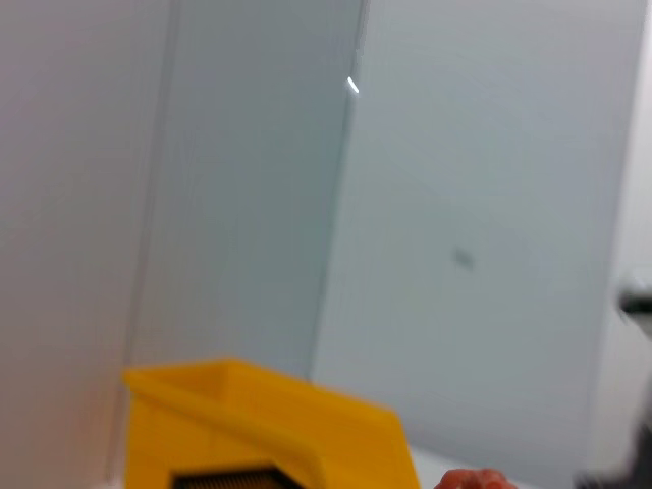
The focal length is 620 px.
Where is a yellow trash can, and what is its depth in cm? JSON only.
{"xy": [227, 423], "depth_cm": 44.1}
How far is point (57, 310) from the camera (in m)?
0.492
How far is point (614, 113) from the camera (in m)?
0.868
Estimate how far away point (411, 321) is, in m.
0.911
